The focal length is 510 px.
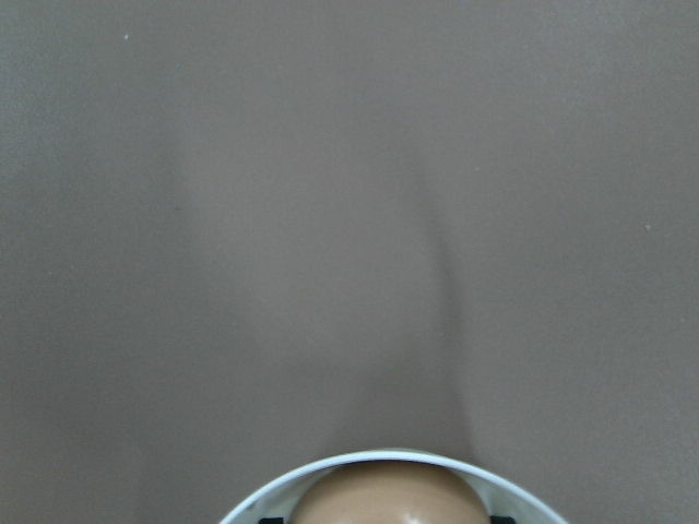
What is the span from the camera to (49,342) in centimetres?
18.7

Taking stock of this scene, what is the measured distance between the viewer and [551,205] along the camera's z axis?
172 millimetres

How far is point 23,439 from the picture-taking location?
185 mm

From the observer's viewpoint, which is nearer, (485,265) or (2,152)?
(485,265)

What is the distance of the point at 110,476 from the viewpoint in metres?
0.18

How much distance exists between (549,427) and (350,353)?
0.07m

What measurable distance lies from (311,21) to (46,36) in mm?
104

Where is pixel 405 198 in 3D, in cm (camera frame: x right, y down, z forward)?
(1.9, -2.3, 17.7)

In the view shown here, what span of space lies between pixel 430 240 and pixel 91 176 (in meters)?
0.13

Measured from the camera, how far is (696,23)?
17.1cm

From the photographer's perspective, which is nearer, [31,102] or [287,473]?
[287,473]

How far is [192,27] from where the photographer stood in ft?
0.62

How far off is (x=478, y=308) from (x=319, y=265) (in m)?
0.06

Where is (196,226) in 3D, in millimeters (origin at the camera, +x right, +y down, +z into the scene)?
(-56, -14, 184)

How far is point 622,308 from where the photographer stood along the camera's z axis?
0.17 m

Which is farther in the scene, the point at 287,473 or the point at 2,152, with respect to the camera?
the point at 2,152

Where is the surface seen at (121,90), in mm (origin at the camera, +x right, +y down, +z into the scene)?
(-86, -66, 191)

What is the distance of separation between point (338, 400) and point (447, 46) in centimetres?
13.0

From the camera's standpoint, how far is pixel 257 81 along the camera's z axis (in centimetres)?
18.6

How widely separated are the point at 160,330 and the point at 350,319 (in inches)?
2.71

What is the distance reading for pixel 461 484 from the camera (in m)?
0.16
